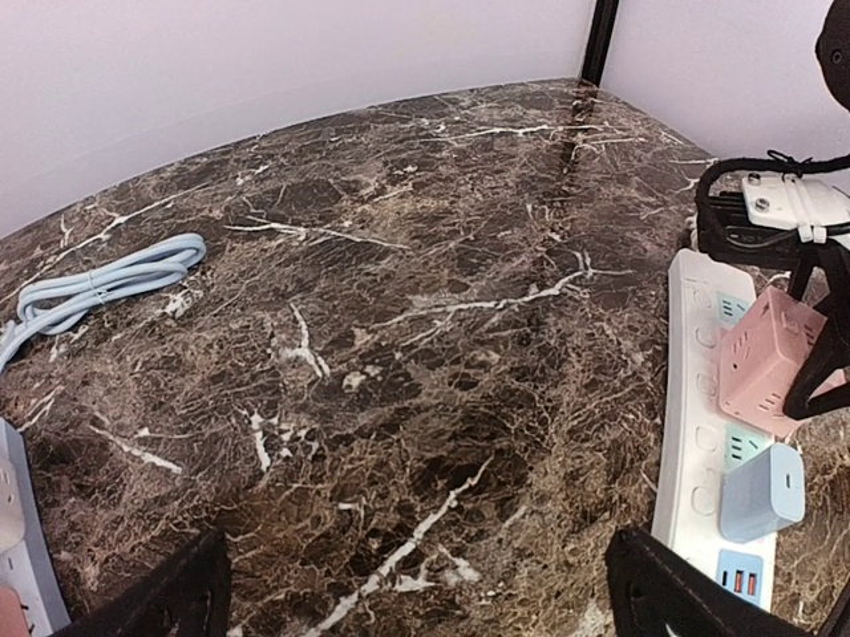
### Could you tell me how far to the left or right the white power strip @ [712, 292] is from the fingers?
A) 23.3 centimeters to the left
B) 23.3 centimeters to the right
B) 23.3 centimeters to the right

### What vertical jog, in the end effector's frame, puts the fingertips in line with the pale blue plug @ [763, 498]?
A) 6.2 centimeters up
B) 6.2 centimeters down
B) 6.2 centimeters down

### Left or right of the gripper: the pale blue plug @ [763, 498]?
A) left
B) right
B) right

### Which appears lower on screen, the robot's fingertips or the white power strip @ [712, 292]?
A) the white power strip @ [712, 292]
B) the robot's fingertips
B) the robot's fingertips

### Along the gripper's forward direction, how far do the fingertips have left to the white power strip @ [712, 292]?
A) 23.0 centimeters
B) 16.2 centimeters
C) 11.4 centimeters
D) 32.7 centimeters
A) 23.0 centimeters

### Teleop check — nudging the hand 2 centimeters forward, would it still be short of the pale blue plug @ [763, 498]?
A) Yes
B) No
A) Yes

